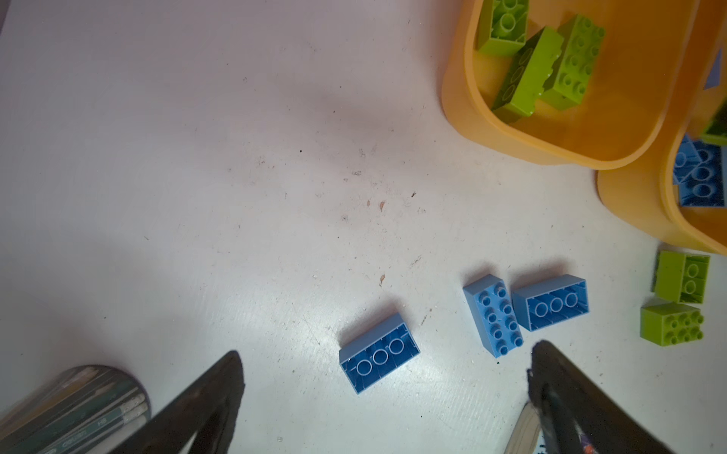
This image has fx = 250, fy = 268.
If someone slid the blue lego @ (485,294) over to the lime green lego @ (566,84), would it travel up or down in the frame? up
Is the blue brick @ (551,301) farther from the gripper's fingertips than 40 centimeters, taking the shortest straight path? Write 1 for yes and 0 for no. 0
to line up with the lime green lego @ (566,84), should the gripper go left or right? right
Alignment check: must the blue lego @ (485,294) move left or right in the picture to be in line with the fixed gripper? left
